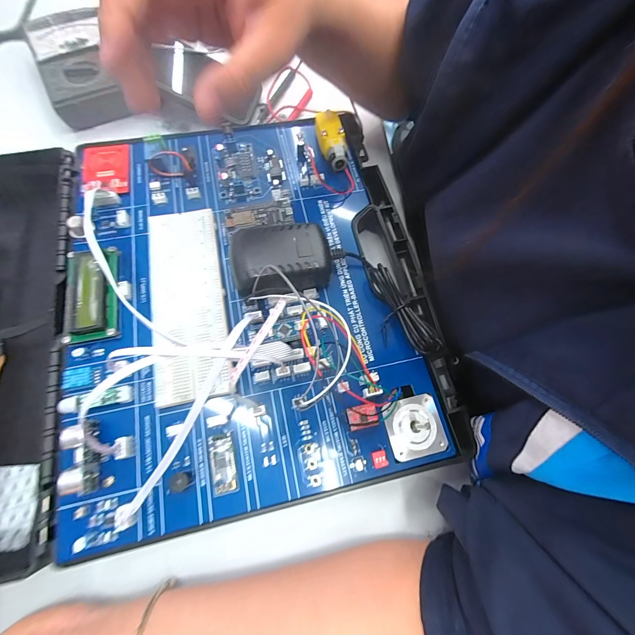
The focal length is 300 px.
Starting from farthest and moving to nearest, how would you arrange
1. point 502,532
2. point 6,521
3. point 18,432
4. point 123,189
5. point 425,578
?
point 123,189 > point 18,432 > point 6,521 > point 425,578 > point 502,532

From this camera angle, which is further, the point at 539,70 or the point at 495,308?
the point at 495,308

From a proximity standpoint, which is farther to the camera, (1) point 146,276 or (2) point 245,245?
(1) point 146,276

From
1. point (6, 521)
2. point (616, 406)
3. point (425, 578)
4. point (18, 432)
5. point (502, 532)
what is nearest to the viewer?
point (616, 406)

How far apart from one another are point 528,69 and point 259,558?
35.0 centimetres

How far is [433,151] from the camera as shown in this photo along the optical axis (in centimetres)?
22.8

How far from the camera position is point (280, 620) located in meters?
0.17

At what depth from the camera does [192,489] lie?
8.08 inches

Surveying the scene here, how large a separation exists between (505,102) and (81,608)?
40.0 cm

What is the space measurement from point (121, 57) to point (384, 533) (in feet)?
1.08

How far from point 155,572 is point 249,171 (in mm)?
342

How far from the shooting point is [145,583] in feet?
0.71

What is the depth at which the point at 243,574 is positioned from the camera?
8.45 inches

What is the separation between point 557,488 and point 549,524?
0.063 ft

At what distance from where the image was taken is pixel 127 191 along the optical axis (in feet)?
0.94

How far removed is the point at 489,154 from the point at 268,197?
0.623 feet

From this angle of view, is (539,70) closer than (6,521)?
Yes

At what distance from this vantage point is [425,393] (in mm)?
235

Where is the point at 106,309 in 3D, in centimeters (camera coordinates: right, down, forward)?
(-16.4, -0.7, 23.9)

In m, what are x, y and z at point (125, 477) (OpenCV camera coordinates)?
(-0.129, 0.107, 0.205)

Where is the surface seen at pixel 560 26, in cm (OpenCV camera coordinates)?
(11.4, -13.6, 14.2)

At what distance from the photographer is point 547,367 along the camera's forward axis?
0.15m

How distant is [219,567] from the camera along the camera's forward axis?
22.1 centimetres
